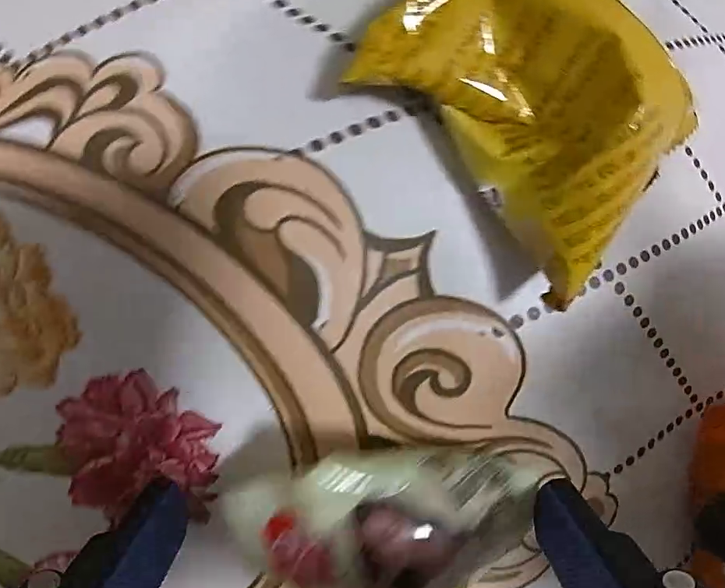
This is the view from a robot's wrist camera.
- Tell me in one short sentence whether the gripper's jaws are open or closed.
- The gripper's jaws are apart, with a wrapped item between them.
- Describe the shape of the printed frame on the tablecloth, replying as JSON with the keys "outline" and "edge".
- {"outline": "curved", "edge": "scrolled"}
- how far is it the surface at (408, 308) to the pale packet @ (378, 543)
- 2 inches
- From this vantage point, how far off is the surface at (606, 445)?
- 5 inches
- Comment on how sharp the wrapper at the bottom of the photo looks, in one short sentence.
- It looks blurry, as if smeared by motion.
